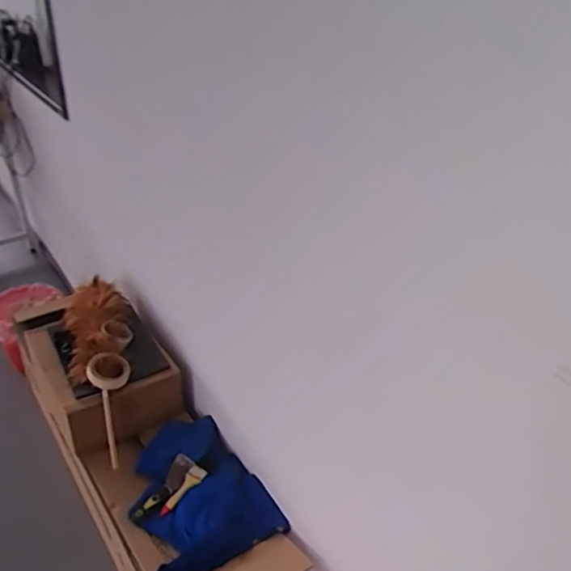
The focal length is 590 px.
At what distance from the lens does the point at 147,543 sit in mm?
1357

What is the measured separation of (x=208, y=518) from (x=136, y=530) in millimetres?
172

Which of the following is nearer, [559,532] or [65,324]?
[559,532]

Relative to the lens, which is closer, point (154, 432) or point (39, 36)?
point (154, 432)

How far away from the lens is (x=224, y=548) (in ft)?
4.356

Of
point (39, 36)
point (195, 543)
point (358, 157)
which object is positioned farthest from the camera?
point (39, 36)

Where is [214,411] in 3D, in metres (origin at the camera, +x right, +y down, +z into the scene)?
(-0.208, 0.369, 1.720)

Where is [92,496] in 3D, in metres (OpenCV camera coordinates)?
(-0.534, 0.583, 1.623)

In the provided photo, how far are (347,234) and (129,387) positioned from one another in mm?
736

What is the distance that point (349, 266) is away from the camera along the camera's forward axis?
1627mm

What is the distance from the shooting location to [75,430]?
1.546 m

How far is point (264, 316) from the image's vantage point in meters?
1.683

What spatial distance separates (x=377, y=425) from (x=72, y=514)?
163.3 cm

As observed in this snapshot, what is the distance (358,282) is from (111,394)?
0.744m

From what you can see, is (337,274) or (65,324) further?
(65,324)

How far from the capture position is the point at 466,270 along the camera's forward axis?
1.514m

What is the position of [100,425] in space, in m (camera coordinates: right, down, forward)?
(-0.493, 0.374, 1.565)

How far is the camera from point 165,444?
1580 millimetres

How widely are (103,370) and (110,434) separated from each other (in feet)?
0.568

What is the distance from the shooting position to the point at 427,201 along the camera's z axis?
5.102 ft

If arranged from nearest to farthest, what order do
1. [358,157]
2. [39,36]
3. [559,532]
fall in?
[559,532] < [358,157] < [39,36]

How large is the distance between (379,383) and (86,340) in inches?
32.39

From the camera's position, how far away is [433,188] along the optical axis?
1.534 meters
